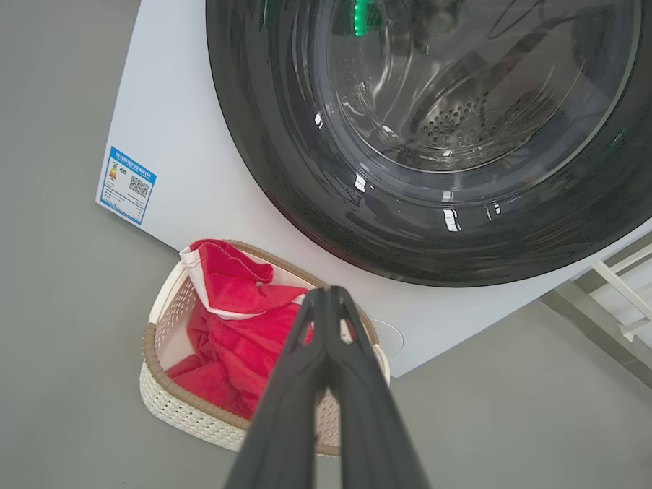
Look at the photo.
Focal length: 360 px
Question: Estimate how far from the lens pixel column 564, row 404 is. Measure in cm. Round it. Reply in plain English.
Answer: In this image, the depth of pixel column 564, row 404 is roughly 93 cm.

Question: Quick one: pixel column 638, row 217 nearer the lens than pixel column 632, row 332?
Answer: yes

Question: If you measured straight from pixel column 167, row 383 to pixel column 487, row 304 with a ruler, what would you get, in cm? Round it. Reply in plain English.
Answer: Between pixel column 167, row 383 and pixel column 487, row 304, the distance is 40 cm.

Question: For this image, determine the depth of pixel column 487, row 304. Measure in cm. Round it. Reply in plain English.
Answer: The estimated depth of pixel column 487, row 304 from the camera is 48 cm.

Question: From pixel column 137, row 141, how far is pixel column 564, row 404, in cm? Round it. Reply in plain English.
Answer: Pixel column 564, row 404 lies at a distance from pixel column 137, row 141 of about 115 cm.

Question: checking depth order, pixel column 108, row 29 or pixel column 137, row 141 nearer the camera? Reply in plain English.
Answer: Of pixel column 137, row 141 and pixel column 108, row 29, the one nearer the lens is pixel column 137, row 141.

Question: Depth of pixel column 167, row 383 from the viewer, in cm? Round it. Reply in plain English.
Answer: Along the camera's viewing axis, pixel column 167, row 383 is 33 cm out.

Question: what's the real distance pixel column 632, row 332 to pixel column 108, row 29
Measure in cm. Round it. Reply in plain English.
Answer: A straight line from pixel column 632, row 332 to pixel column 108, row 29 would be 191 cm long.

